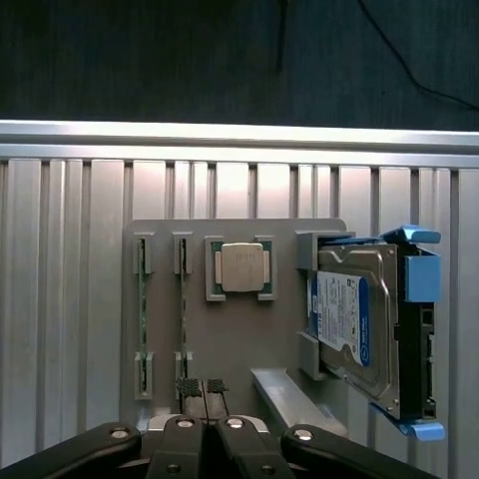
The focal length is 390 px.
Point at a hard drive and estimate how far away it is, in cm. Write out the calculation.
Position in the image: (374, 334)
Endpoints: (370, 243), (372, 402)
Size in the image = √((372 − 370)² + (402 − 243)²) = 159 px
Physical size ≈ 10.1 cm
Distance from the camera = focal length × physical size ÷ size in the image = 390 × 10.1 ÷ 159 = 24.8 cm
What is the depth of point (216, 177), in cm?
38.0
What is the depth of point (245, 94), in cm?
123.9
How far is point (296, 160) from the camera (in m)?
0.380
